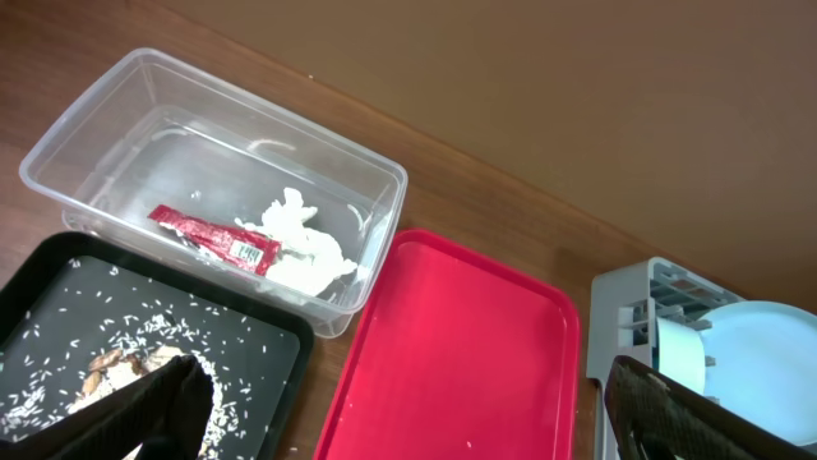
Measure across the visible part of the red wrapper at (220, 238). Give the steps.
Actual size ≈ 13.7 cm
Endpoints: (152, 211), (273, 259)
Apparent size = √((273 − 152)² + (259 − 211)²) = 130 px
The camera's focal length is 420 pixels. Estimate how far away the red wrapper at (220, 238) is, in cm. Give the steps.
Depth = focal length × actual size ÷ apparent size = 420 × 13.7 ÷ 130 = 44.3 cm
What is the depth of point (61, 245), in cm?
40.4
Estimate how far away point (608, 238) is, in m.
0.692
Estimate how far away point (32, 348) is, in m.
0.376
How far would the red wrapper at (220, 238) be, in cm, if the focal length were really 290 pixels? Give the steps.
Depth = focal length × actual size ÷ apparent size = 290 × 13.7 ÷ 130 = 30.6 cm
